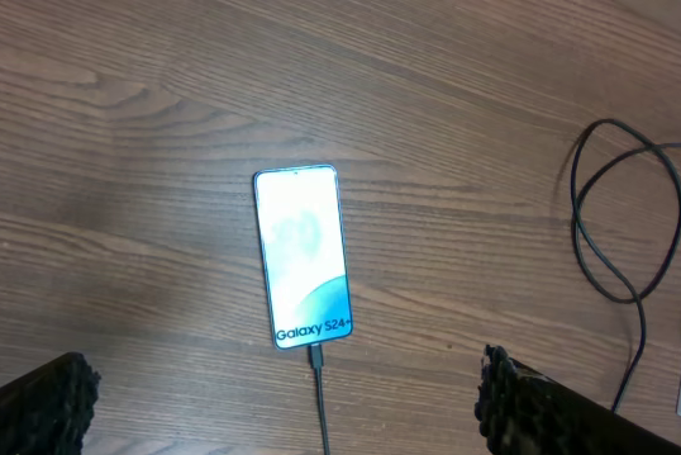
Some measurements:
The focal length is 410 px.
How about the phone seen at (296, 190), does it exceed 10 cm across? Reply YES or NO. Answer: NO
